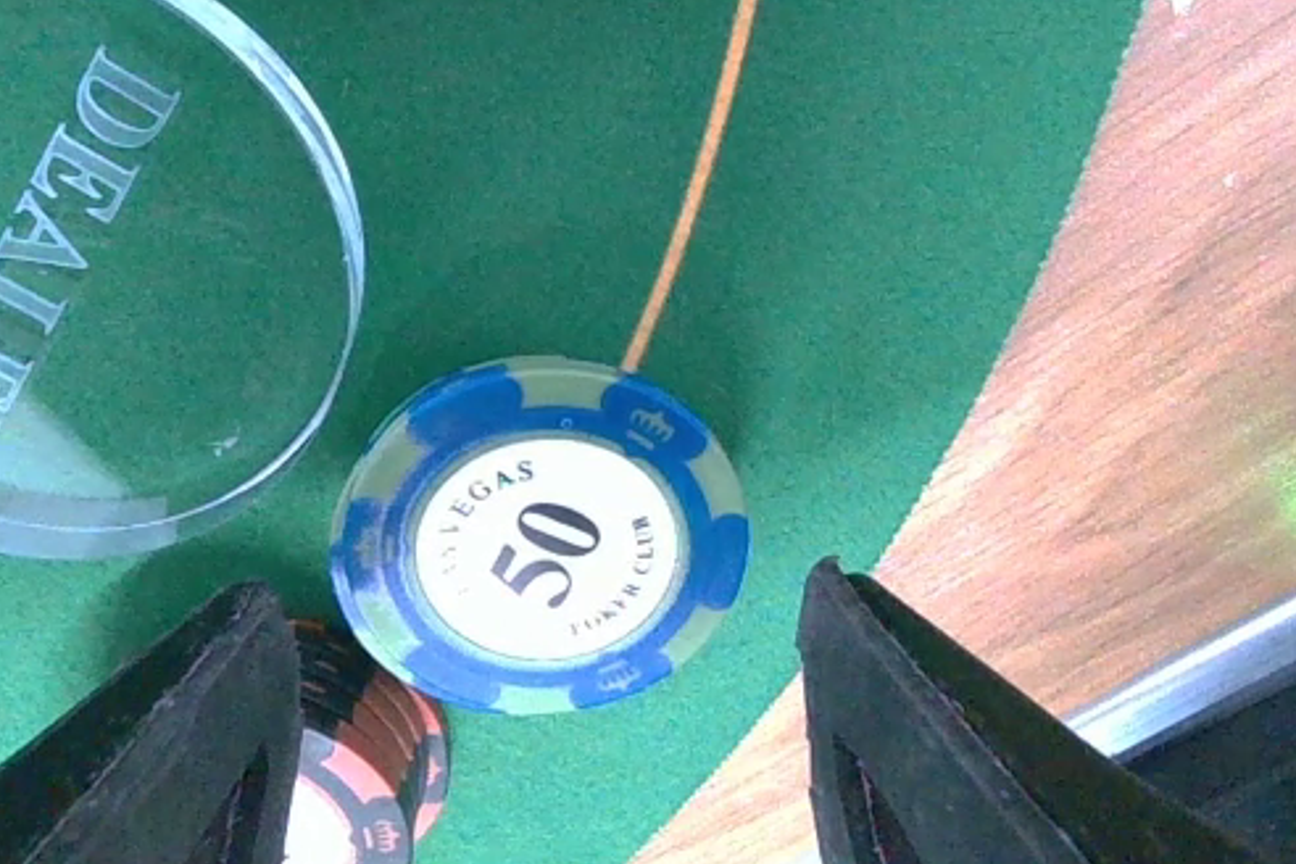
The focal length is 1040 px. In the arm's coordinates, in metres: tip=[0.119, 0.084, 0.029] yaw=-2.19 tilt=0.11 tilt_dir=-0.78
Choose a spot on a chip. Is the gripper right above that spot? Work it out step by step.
Chip: pixel (538, 530)
Spot straight below the gripper: (550, 596)
Offset right in the image ≈ -0.001 m
Offset up in the image ≈ 0.007 m
Image right, in the arm's axes = (cos(yaw), sin(yaw)) = (cos(-2.19), sin(-2.19)) = (-0.580, -0.814)
Image up, in the arm's axes = (-sin(yaw), cos(yaw)) = (0.814, -0.580)
Move = offset right × image right + offset up × image up = -0.001 × (-0.580, -0.814) + 0.007 × (0.814, -0.580) = (0.006, -0.003) m
Goal = tip + move = (0.119, 0.084) + (0.006, -0.003) = (0.125, 0.081) m
Length of the move = √(0.006² + (-0.003)²) = 0.007 m
Lined up (within 0.02 m)? 0.007 < 0.02, so yes
